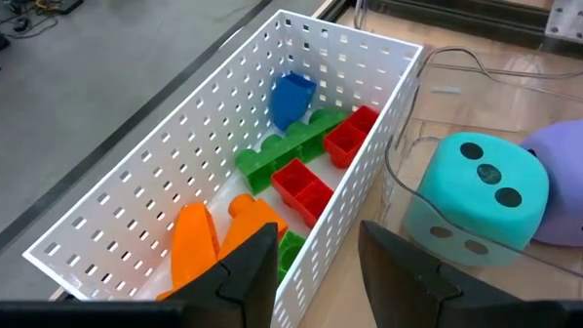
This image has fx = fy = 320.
The small green block near (301, 145) and the teal die near (485, 184): which one is closer to the gripper's fingertips?
Answer:
the teal die
Relative to the gripper's fingertips, which is farther away, the purple die near (565, 144) or the white basket near (99, 252)?
Answer:
the purple die
